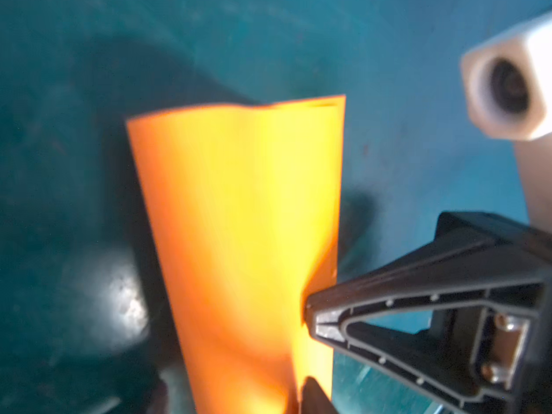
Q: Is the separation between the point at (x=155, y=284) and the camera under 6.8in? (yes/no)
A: yes
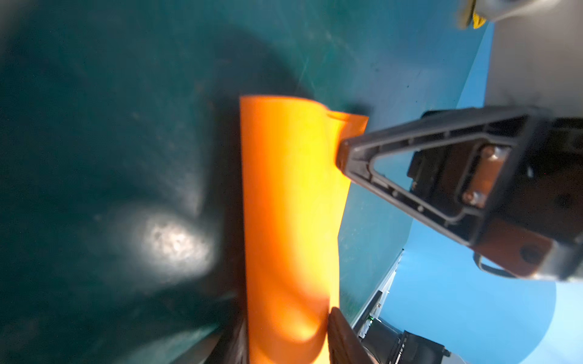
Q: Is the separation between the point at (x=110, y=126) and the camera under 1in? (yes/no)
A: no
